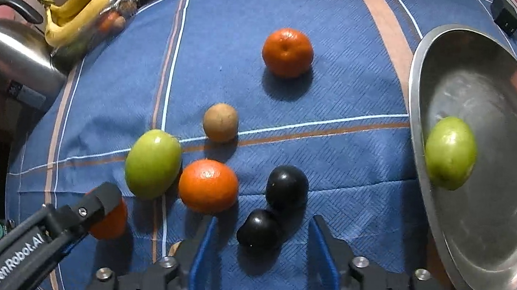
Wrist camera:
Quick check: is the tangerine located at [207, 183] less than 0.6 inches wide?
Nope
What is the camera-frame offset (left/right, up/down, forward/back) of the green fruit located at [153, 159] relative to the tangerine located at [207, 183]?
Left 1.6 inches, up 0.6 inches and forward 0.4 inches
